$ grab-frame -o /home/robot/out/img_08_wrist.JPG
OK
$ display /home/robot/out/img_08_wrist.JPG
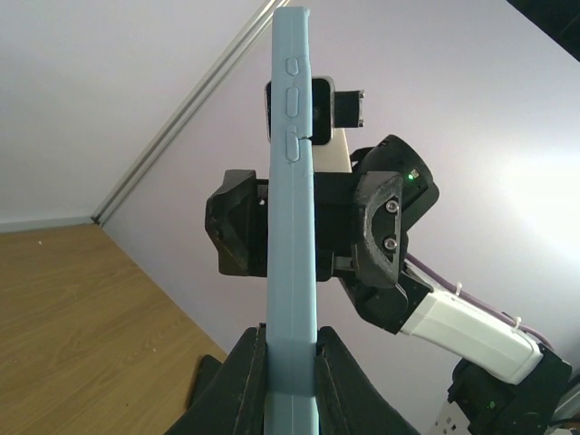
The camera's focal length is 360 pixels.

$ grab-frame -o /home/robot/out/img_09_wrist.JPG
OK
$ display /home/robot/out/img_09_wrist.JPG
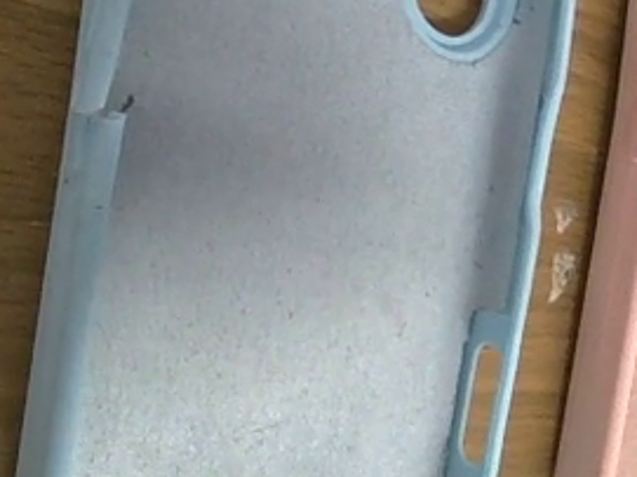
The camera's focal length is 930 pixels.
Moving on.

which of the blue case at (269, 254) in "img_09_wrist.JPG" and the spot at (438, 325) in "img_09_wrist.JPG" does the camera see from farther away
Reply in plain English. My answer is the spot at (438, 325) in "img_09_wrist.JPG".
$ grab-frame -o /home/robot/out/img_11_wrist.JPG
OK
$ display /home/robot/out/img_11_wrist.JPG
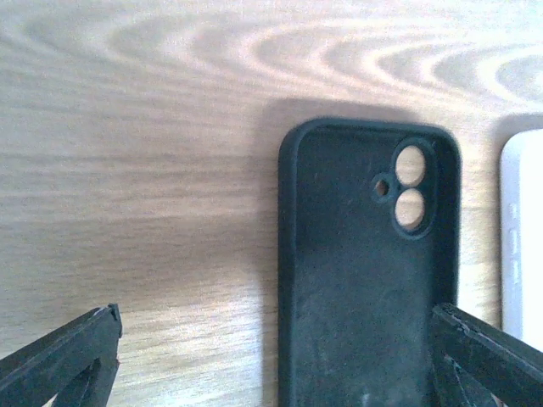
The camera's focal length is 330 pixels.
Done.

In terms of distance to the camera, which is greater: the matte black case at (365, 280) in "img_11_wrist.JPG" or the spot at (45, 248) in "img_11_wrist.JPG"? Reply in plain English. The more distant is the matte black case at (365, 280) in "img_11_wrist.JPG".
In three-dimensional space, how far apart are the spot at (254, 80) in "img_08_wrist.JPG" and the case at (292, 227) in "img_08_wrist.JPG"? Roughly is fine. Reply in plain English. Approximately 769 mm.
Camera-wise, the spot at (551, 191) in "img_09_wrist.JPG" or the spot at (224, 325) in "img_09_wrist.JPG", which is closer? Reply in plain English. the spot at (224, 325) in "img_09_wrist.JPG"
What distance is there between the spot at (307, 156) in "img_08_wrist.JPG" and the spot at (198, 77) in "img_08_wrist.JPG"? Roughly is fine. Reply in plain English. About 765 mm apart.
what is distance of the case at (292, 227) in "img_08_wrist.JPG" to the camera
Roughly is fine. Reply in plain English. Maybe 92 mm.
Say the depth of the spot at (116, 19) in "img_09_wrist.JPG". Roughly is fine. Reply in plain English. 101 mm or so.
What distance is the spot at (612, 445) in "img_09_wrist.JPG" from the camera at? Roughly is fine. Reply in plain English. Roughly 169 mm from the viewpoint.
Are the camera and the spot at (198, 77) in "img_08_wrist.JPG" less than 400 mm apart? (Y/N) N
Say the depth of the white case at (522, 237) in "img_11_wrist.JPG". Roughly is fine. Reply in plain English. About 151 mm from the camera.
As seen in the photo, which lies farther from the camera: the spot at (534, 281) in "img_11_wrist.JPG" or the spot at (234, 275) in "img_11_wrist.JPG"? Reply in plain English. The spot at (534, 281) in "img_11_wrist.JPG".
